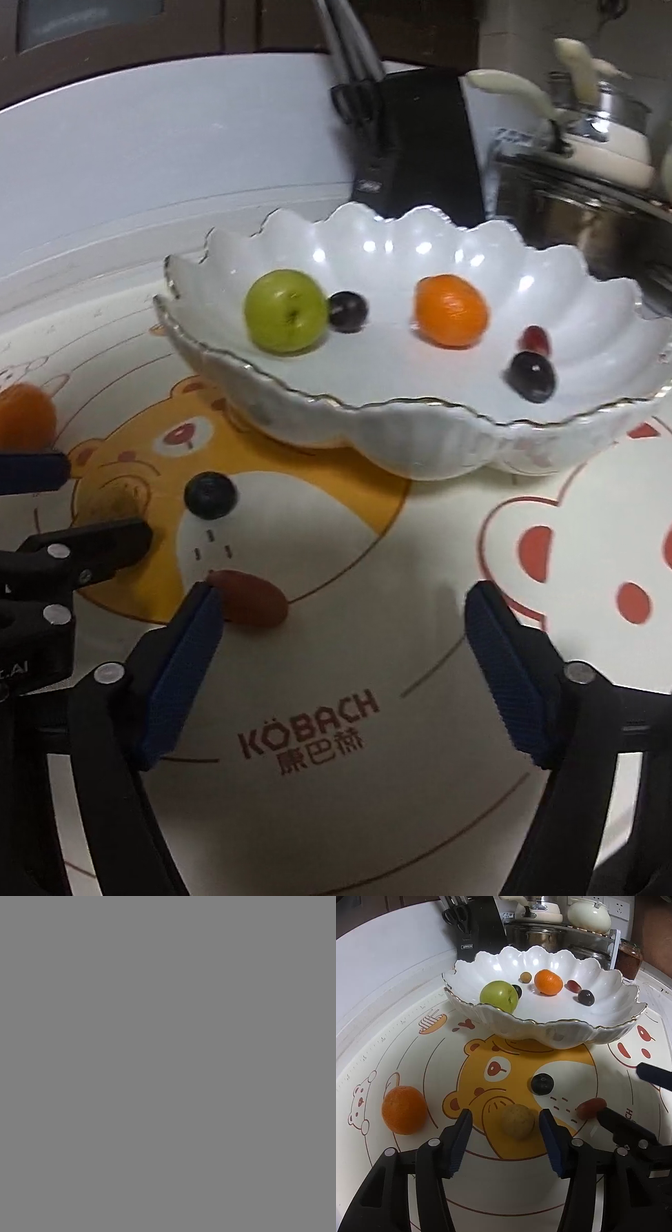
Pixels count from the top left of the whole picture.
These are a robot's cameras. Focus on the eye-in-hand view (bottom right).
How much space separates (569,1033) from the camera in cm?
11.0

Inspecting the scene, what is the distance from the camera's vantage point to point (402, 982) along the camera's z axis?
12.02 inches

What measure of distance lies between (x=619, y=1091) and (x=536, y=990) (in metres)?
0.20

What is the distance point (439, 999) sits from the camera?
28.0 cm

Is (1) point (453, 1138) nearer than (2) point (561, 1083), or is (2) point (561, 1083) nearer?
(1) point (453, 1138)

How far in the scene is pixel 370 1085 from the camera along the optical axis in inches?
6.43

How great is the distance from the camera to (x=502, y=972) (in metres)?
0.27

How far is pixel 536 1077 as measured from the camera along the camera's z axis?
0.474 ft

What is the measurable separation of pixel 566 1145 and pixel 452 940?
552mm

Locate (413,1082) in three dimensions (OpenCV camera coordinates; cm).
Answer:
(-10.4, 2.0, 16.3)

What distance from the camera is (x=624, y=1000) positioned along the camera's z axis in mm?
173

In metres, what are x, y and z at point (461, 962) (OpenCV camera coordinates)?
(-0.071, -0.170, 0.221)

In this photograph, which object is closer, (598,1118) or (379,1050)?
(598,1118)

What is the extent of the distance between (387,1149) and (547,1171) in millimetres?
115

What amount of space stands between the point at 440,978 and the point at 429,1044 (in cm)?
27.1

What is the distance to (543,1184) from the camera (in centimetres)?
9.5

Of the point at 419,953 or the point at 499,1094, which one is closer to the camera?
the point at 499,1094

